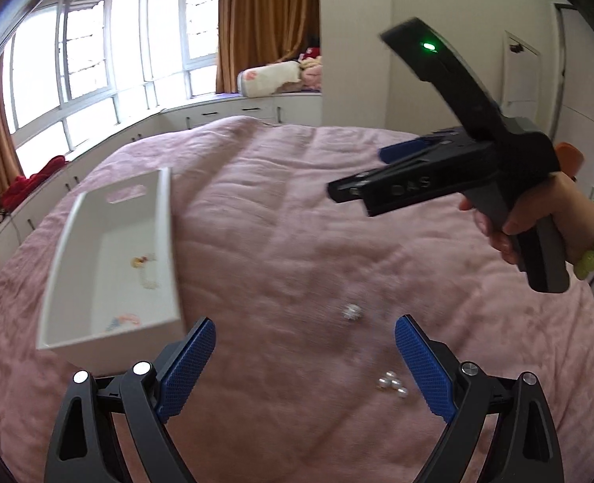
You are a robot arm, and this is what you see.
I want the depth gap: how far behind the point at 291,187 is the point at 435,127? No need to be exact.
Approximately 69 centimeters.
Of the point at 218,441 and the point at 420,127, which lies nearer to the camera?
The point at 218,441.
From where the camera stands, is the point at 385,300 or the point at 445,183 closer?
The point at 445,183.
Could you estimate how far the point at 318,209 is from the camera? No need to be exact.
Approximately 44 centimeters.
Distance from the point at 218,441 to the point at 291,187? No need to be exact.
Approximately 46 centimeters.
